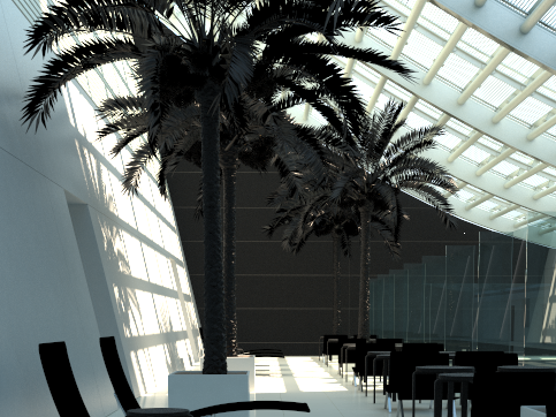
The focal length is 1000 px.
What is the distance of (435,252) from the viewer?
37859 millimetres

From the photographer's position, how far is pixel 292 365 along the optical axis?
95.8ft

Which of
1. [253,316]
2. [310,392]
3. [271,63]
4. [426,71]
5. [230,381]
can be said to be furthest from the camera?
[253,316]

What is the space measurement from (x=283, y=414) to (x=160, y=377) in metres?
7.40

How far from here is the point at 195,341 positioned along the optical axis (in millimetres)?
32800

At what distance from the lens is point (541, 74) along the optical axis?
21.1 m

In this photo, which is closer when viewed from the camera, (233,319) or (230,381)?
(230,381)

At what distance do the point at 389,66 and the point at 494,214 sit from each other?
79.8 ft

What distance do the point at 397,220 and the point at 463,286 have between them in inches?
384

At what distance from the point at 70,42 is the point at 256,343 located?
19.1 meters

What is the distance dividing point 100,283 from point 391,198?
975 centimetres

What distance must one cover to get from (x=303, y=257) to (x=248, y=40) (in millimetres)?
25899

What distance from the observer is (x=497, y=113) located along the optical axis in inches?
980

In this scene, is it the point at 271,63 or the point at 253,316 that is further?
the point at 253,316

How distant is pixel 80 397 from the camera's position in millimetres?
7905

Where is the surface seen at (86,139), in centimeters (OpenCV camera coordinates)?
(-344, -117, 1898)

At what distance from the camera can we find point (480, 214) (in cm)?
3749

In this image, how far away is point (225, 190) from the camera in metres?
19.1

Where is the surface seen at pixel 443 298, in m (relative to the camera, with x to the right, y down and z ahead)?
(3.45, 1.84, 20.98)

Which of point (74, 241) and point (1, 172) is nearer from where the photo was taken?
point (1, 172)

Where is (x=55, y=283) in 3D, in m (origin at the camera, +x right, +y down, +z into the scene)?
(-2.75, 0.93, 12.62)

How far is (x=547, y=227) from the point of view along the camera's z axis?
41.3ft

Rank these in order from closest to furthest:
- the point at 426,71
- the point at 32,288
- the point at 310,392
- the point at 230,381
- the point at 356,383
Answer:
the point at 32,288 < the point at 230,381 < the point at 310,392 < the point at 356,383 < the point at 426,71
